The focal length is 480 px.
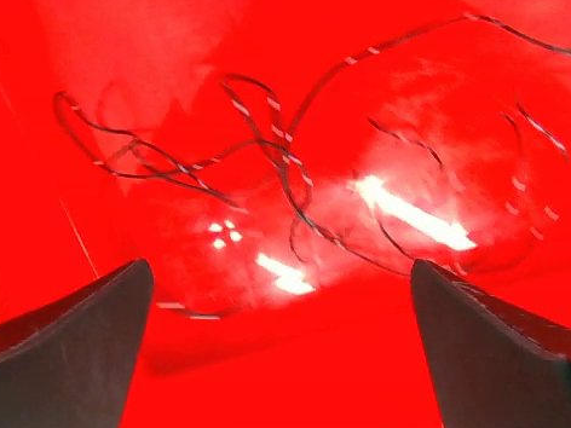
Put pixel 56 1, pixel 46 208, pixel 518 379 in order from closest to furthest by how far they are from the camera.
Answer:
pixel 518 379
pixel 56 1
pixel 46 208

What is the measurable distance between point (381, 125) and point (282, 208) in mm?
67

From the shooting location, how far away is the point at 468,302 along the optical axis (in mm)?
104

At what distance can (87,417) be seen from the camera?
0.102 metres

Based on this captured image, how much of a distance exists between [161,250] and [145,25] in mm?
118

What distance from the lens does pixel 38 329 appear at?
8.9 cm

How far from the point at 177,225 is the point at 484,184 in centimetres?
16.5

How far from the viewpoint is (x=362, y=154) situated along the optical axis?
0.800 feet

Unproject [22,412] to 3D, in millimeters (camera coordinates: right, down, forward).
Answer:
(-43, 33, 77)

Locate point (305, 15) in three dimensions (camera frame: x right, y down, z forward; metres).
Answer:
(0.009, -0.094, 0.224)

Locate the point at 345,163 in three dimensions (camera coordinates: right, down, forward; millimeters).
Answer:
(31, -26, 246)

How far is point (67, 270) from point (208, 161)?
0.312ft

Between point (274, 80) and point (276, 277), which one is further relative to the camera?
point (276, 277)

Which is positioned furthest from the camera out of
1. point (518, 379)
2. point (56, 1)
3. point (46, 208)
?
point (46, 208)

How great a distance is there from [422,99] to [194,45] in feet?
0.378

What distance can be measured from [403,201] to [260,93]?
0.304ft

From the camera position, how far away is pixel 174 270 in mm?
269

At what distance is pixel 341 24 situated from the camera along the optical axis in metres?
0.225

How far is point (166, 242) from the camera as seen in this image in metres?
0.264

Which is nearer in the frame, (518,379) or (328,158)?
(518,379)

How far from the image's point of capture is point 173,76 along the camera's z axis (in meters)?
0.235

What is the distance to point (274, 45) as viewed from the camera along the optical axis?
0.229 meters
